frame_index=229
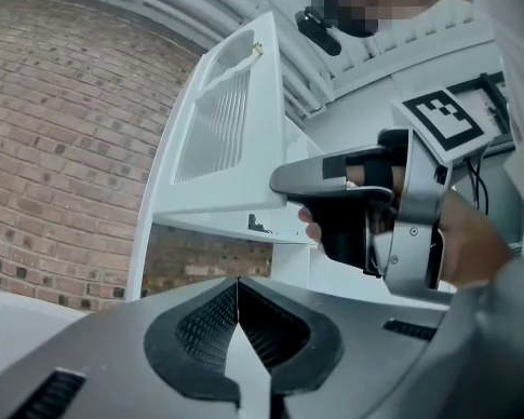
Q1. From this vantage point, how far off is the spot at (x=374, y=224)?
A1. ~14.2 centimetres.

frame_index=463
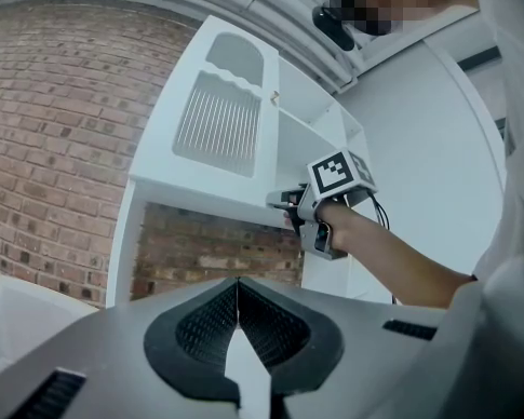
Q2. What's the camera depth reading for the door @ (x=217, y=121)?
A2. ~32.1 centimetres.

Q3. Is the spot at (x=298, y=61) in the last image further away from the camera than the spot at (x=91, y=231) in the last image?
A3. Yes.

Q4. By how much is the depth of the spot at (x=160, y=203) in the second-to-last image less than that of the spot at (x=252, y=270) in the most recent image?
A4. 40.5 centimetres.

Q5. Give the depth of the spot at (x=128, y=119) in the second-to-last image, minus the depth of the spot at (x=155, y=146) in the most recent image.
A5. 26.6 centimetres.

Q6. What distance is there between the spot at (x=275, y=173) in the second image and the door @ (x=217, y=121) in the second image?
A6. ~17.7 centimetres.

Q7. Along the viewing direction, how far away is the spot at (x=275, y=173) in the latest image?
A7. ~38.0 centimetres.

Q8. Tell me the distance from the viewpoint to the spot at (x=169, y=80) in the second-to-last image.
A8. ~64.1 centimetres.

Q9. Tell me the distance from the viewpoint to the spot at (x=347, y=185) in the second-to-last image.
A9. ~11.8 centimetres.

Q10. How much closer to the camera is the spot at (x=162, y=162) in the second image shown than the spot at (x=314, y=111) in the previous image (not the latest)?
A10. 124.5 centimetres.

